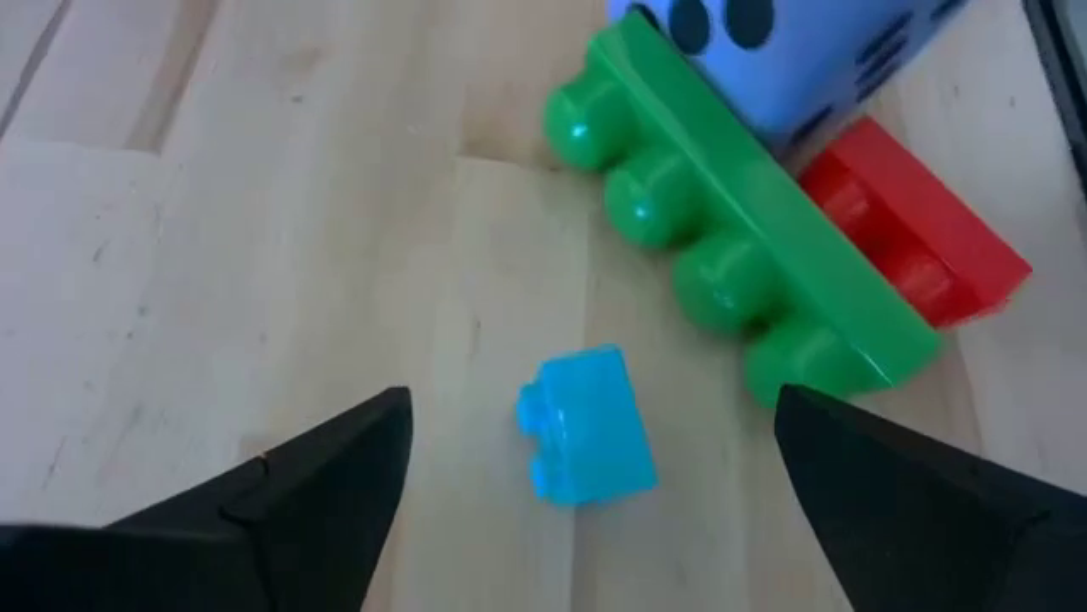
I need the green brick near column 775, row 281 at the small teal brick near column 590, row 466. Do I move it left or right in the picture?
A) right
B) left
B
which way does the small teal brick near column 590, row 466 need to move to get to the purple die? left or right?
A) left
B) right
B
Does the green brick near column 775, row 281 have a width larger than 9 cm?
A) Yes
B) No
B
The green brick near column 775, row 281 stays where it is. Does the purple die need to move up or down in the image to get there?
A) up
B) down
B
Considering only the image's vertical axis, to reach the small teal brick near column 590, row 466, which way does the purple die need to move?
A) up
B) down
B
